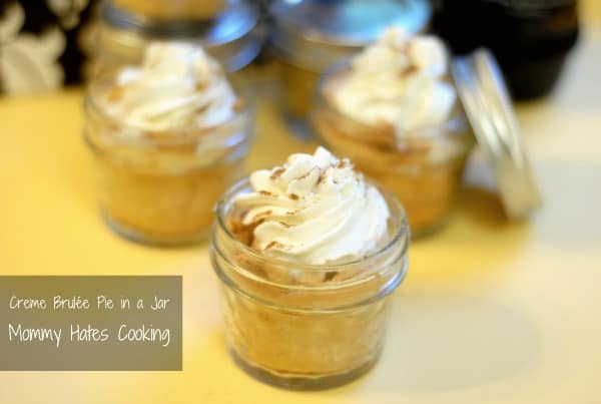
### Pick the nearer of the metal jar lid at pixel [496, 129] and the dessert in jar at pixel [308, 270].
dessert in jar

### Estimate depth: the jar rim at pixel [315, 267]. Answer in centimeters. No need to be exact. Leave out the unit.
41

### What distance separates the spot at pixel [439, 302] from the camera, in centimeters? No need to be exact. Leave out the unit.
48

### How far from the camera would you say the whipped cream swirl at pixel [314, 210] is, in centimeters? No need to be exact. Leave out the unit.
42

